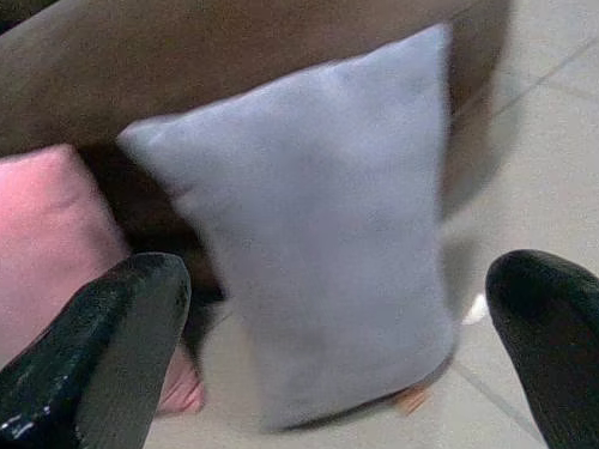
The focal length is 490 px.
pixel [286, 11] observed depth (centimetres): 48.3
spatial distance pixel [205, 82] to pixel [354, 108] (centimetres): 15.8
camera depth of pixel [156, 383] (centimetres): 8.8
camera range to pixel [302, 28] (centimetres): 47.4
estimated depth of pixel [359, 168] (centimetres): 39.7
